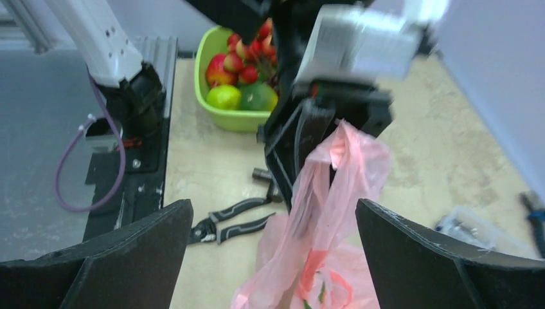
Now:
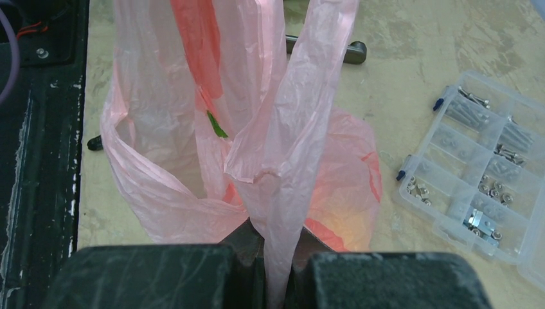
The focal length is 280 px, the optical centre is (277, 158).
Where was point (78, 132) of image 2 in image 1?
hidden
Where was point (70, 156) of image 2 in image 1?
hidden
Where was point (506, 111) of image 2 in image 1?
[490, 239]
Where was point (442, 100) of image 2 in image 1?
[440, 227]
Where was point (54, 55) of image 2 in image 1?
[144, 164]
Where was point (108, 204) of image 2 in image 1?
[180, 296]
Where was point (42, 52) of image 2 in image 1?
[136, 162]
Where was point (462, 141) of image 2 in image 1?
hidden
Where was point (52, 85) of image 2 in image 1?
[140, 189]
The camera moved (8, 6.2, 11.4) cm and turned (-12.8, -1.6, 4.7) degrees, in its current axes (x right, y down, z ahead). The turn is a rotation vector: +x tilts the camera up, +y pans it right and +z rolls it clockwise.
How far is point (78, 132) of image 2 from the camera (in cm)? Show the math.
Same point in image 1: hidden, so can't triangulate
Depth by eye ≈ 34.9 cm
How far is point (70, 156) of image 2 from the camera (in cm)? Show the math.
Same point in image 1: hidden, so can't triangulate
Depth by eye ≈ 33.6 cm
